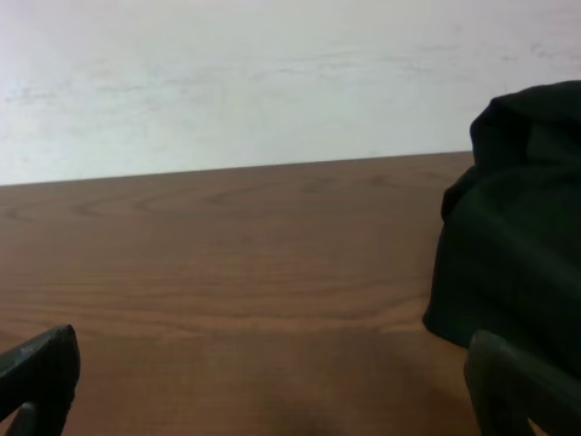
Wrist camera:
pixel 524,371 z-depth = 77 mm
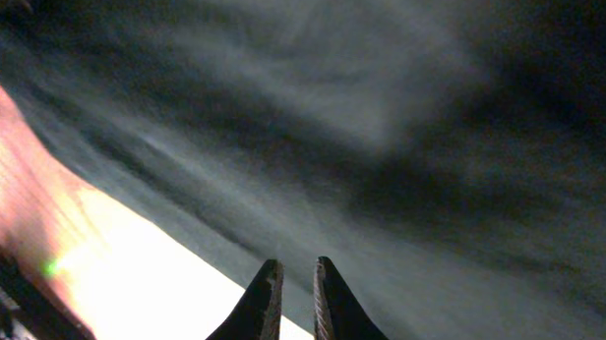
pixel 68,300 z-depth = 310 mm
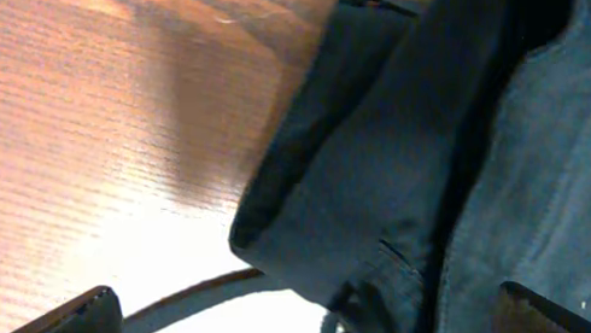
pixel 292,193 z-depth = 147 mm
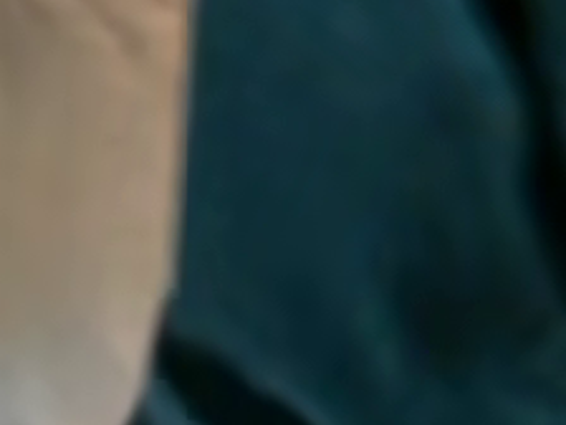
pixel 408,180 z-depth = 181 mm
